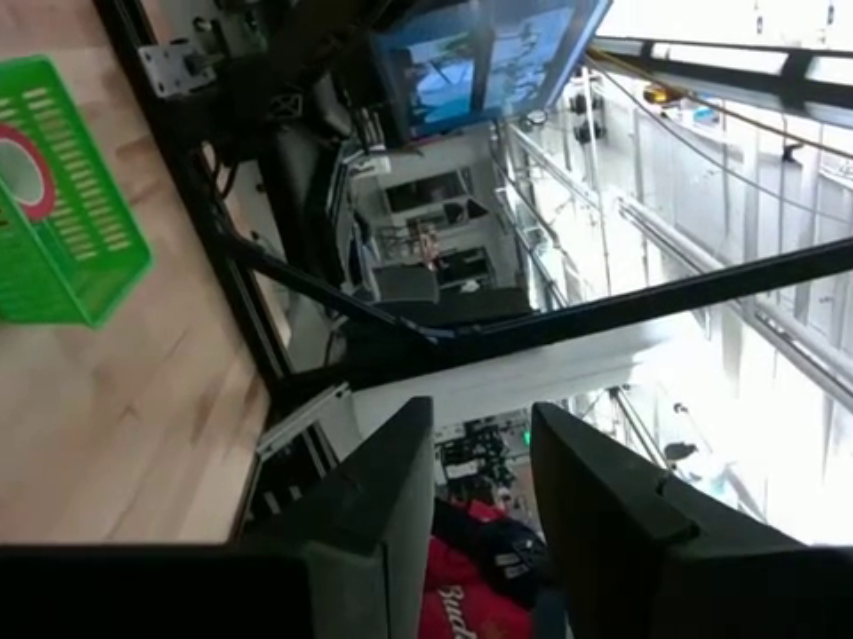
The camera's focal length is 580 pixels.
Prompt: Is the green basket at pixel x=18, y=256 still farther away than 200 mm along the line the tool tip is pointing? Answer yes or no.
Response: yes

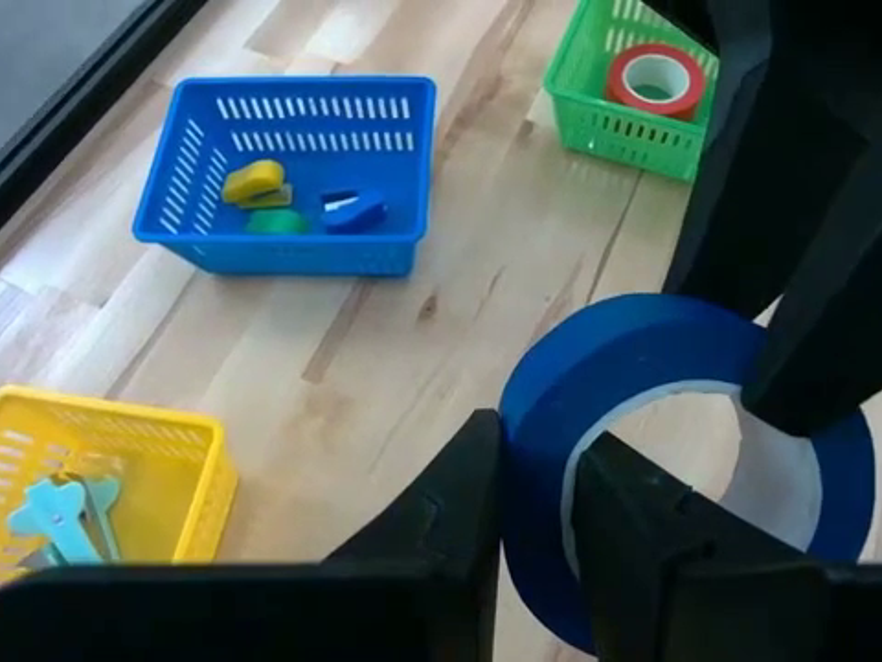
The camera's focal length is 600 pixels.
Prompt: Is the green basket at pixel x=647, y=140 still farther away than 140 mm along the line the tool tip is pointing? Answer yes or no.
Response: yes

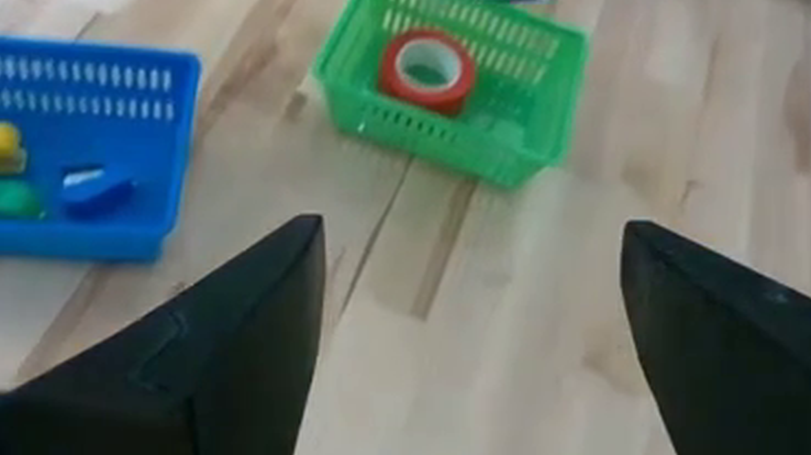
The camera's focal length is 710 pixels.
Prompt: Is the green basket at pixel x=528, y=108 still farther away than 530 mm along the line the tool tip is pointing? Answer yes or no.
Response: no

